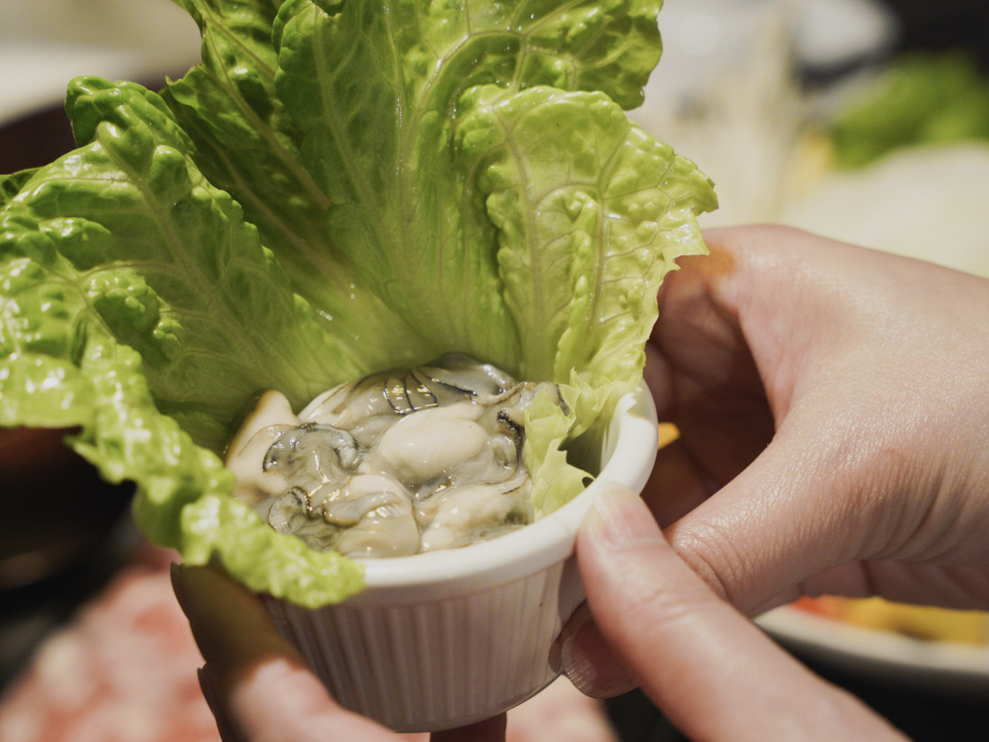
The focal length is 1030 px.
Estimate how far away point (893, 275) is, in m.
0.213
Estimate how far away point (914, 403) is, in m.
0.192
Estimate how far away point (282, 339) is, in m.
0.207
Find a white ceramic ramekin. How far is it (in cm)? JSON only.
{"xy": [464, 611], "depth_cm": 16.3}
